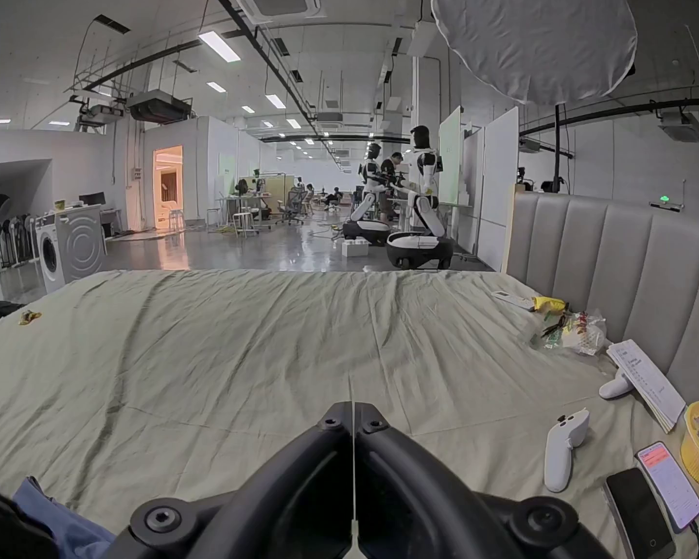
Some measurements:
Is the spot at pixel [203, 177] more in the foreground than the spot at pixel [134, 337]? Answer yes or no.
No
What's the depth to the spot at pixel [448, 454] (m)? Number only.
0.28
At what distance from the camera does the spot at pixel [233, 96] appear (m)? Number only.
6.13
